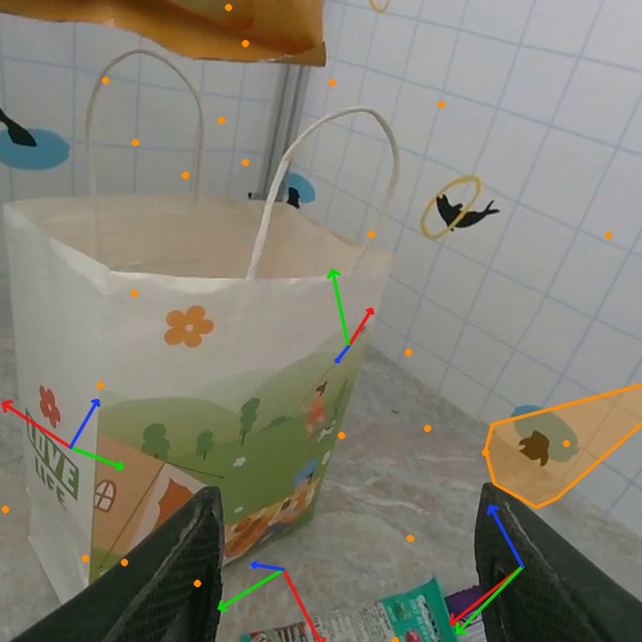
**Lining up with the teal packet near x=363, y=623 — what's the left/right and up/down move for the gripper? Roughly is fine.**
Right 1 cm, down 28 cm.

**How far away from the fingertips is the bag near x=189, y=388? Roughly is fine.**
21 cm.

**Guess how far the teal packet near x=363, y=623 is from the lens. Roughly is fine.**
37 cm.

